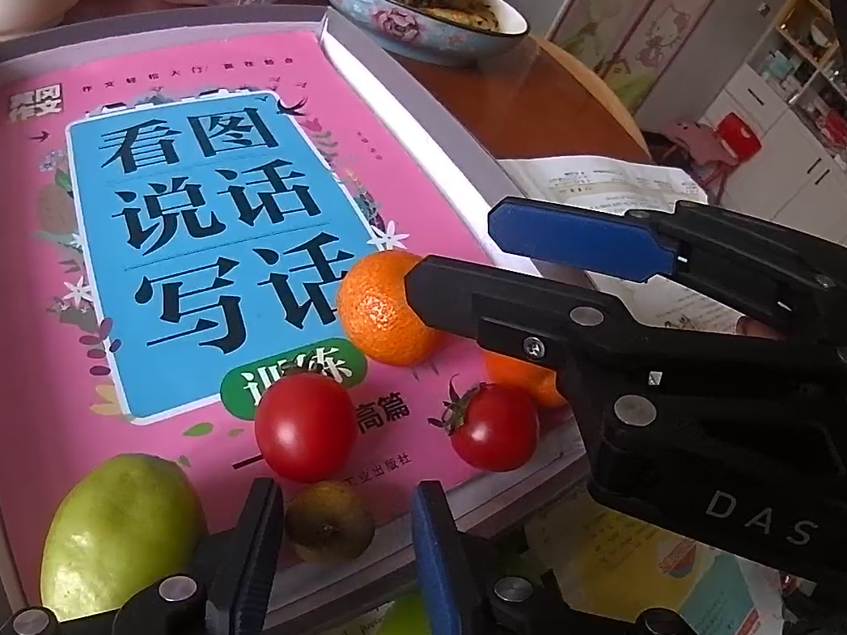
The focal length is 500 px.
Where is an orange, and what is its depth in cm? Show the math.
Position in the image: (377, 317)
Opposite edges: (369, 255), (402, 365)
Apparent size = sqrt((402 - 369)^2 + (365 - 255)^2) = 115 px
Physical size: about 3.7 cm
Distance from the camera = focal length * physical size / apparent size = 500 * 3.7 / 115 = 16.1 cm
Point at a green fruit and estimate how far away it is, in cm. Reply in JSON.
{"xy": [129, 525], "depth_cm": 9.3}
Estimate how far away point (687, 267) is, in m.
0.123
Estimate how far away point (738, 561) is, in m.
0.187
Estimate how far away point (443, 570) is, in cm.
8.4
